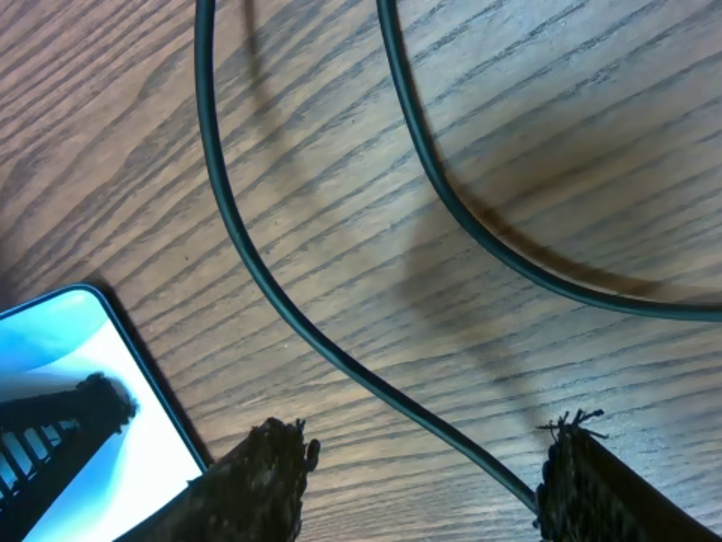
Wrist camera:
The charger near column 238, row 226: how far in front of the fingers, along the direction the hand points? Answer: The charger near column 238, row 226: 5.8 centimeters.
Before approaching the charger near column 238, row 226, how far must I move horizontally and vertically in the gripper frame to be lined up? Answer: Go 5.5 centimeters left and 2.5 centimeters up.
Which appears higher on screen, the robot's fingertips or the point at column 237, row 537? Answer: The robot's fingertips are higher in the picture.
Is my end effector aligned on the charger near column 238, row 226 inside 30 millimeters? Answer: nope
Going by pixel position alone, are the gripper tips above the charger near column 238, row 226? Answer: Nope.
